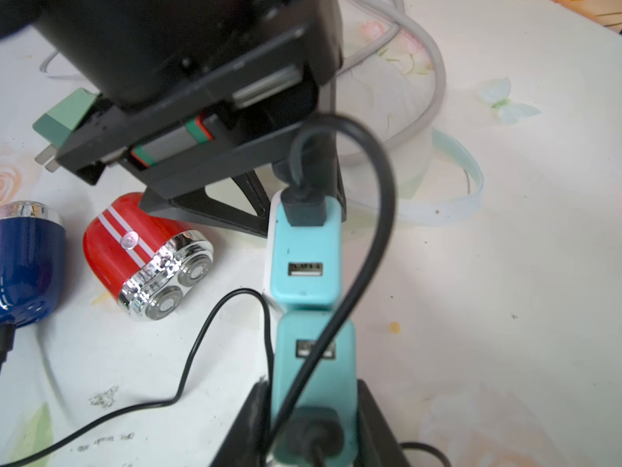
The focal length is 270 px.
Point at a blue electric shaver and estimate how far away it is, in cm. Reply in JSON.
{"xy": [1, 272], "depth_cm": 14.6}
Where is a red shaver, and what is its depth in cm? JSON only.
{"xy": [145, 259], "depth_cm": 14.4}
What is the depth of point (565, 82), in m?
0.214
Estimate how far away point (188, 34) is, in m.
0.066
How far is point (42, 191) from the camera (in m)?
0.201
